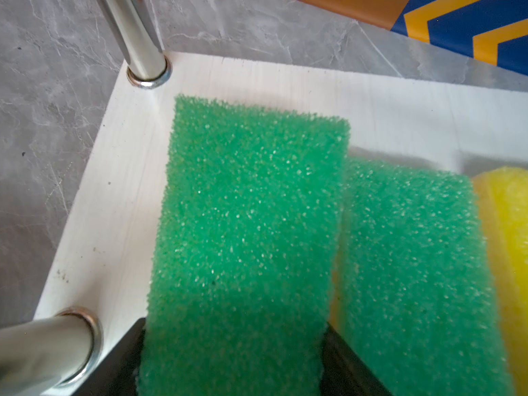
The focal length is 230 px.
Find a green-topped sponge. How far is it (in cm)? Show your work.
Location: (411, 265)
Endpoints: (340, 301), (490, 272)
Size in the image = √((490 - 340)² + (301 - 272)²) = 153 px
True size ≈ 7.1 cm
Distance from the camera = focal length · true size / size in the image = 230 · 7.1 / 153 = 10.7 cm
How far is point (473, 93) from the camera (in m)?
0.164
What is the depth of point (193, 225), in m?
0.082
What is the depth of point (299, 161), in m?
0.086
